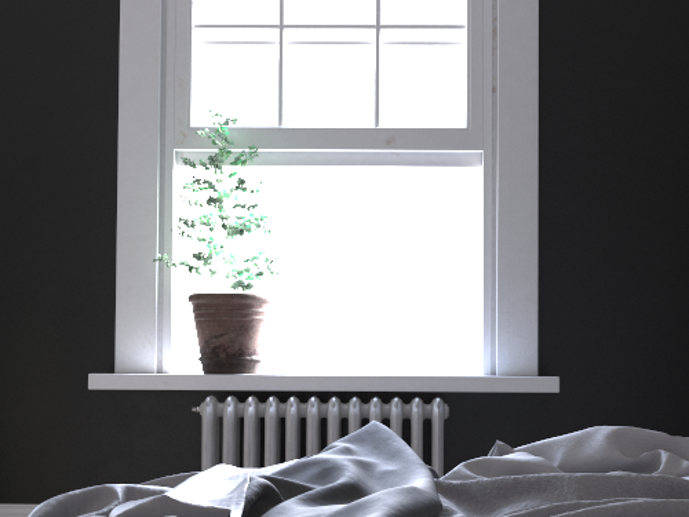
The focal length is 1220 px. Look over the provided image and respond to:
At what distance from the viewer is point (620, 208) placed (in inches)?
214

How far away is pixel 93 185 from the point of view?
18.3 ft

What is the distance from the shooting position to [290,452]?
5.03 meters

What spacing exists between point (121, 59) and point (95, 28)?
0.27 metres

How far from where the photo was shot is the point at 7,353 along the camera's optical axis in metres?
5.52

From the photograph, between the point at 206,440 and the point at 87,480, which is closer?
the point at 206,440

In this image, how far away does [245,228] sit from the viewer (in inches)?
202

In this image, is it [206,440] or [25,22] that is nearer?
[206,440]

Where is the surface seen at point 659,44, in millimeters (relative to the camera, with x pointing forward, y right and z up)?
(5491, 1413, 956)

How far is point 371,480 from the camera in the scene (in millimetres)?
2328

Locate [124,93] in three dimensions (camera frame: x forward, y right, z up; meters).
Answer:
(5.45, -0.96, 0.72)

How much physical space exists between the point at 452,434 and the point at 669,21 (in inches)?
82.3

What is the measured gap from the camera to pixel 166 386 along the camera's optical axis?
5.17 metres

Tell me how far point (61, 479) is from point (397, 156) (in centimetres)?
208

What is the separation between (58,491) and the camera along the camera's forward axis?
215 inches

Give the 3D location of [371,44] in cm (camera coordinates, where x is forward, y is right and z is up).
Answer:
(547, 12, 94)

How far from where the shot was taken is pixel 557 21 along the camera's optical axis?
5525 mm

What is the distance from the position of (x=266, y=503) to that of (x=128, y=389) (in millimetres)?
3157

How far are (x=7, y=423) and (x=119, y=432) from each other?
503mm

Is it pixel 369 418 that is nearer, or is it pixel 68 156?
pixel 369 418

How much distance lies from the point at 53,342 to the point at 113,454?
0.57 metres
